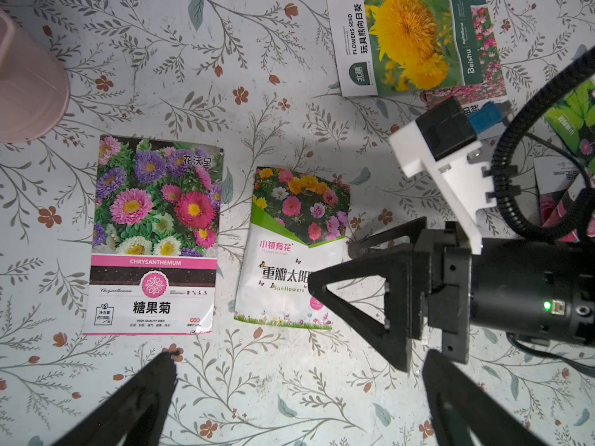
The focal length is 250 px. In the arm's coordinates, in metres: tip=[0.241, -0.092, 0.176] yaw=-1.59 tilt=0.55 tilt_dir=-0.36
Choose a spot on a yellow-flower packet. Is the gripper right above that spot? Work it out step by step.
Yellow-flower packet: pixel (401, 46)
Spot straight below the gripper: (262, 283)
Gap right in the picture ≈ 0.158 m
Gap up in the picture ≈ 0.251 m
Picture right, in the arm's axes = (cos(yaw), sin(yaw)) = (cos(-1.59), sin(-1.59)) = (-0.019, -1.000)
Picture up, in the arm's axes = (-sin(yaw), cos(yaw)) = (1.000, -0.019)
Move = gap right * picture right + gap up * picture up = 0.158 * (-0.019, -1.000) + 0.251 * (1.000, -0.019) = (0.248, -0.163) m
Target = tip + move = (0.241, -0.092) + (0.248, -0.163) = (0.489, -0.255) m
Length of the move = sqrt(0.248^2 + (-0.163)^2) = 0.297 m
Lined up (within 0.02 m)? 0.297 >= 0.02, so no
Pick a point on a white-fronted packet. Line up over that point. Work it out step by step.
White-fronted packet: pixel (290, 251)
Spot straight below the gripper: (262, 283)
Gap right in the picture ≈ 0.030 m
Gap up in the picture ≈ 0.030 m
Picture right, in the arm's axes = (cos(yaw), sin(yaw)) = (cos(-1.59), sin(-1.59)) = (-0.019, -1.000)
Picture up, in the arm's axes = (-sin(yaw), cos(yaw)) = (1.000, -0.019)
Move = gap right * picture right + gap up * picture up = 0.030 * (-0.019, -1.000) + 0.030 * (1.000, -0.019) = (0.029, -0.031) m
Target = tip + move = (0.241, -0.092) + (0.029, -0.031) = (0.270, -0.123) m
Length of the move = sqrt(0.029^2 + (-0.031)^2) = 0.042 m
Lined up already (within 0.02 m)? 0.042 >= 0.02, so no
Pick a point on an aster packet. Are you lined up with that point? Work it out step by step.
Aster packet: pixel (154, 235)
Spot straight below the gripper: (262, 283)
Gap right in the picture ≈ -0.104 m
Gap up in the picture ≈ 0.046 m
Picture right, in the arm's axes = (cos(yaw), sin(yaw)) = (cos(-1.59), sin(-1.59)) = (-0.019, -1.000)
Picture up, in the arm's axes = (-sin(yaw), cos(yaw)) = (1.000, -0.019)
Move = gap right * picture right + gap up * picture up = -0.104 * (-0.019, -1.000) + 0.046 * (1.000, -0.019) = (0.048, 0.103) m
Target = tip + move = (0.241, -0.092) + (0.048, 0.103) = (0.289, 0.011) m
Length of the move = sqrt(0.048^2 + 0.103^2) = 0.114 m
Lined up (within 0.02 m)? 0.114 >= 0.02, so no
